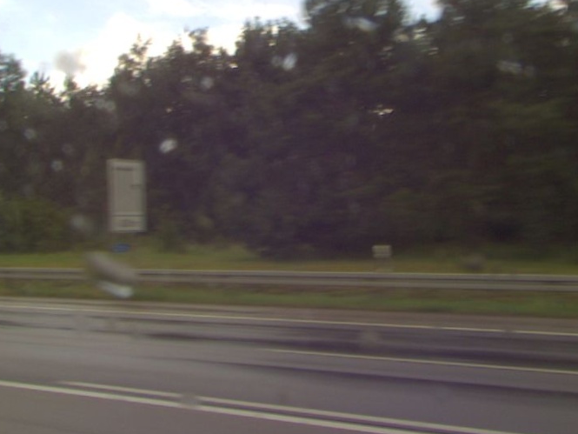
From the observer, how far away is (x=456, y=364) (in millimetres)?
10079

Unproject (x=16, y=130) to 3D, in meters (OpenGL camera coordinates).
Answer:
(-16.92, 5.19, -52.83)

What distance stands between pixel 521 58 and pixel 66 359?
21.6 meters

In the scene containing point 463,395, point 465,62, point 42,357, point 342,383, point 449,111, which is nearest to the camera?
point 463,395

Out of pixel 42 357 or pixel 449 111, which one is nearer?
pixel 42 357

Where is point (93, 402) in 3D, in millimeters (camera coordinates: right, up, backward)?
(-1825, -1661, -7898)

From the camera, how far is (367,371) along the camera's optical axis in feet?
31.9

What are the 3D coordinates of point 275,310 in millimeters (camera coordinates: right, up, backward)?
(-297, -1910, -17945)

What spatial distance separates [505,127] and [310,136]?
6.73 m

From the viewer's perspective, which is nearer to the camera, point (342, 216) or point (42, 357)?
point (42, 357)

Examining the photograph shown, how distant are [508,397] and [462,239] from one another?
2894 centimetres

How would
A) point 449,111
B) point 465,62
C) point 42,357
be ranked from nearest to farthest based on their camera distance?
1. point 42,357
2. point 449,111
3. point 465,62

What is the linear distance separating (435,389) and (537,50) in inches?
923

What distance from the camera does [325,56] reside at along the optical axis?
3142 centimetres

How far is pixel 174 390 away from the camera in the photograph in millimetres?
8496

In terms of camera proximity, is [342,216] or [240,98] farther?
[240,98]

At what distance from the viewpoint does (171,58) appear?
52611mm

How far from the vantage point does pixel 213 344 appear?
12155mm

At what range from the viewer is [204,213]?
46634 mm

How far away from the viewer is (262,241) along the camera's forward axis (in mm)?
30790

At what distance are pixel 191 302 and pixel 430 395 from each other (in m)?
13.1

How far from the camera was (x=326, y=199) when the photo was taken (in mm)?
29483

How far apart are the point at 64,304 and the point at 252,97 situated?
26.6m
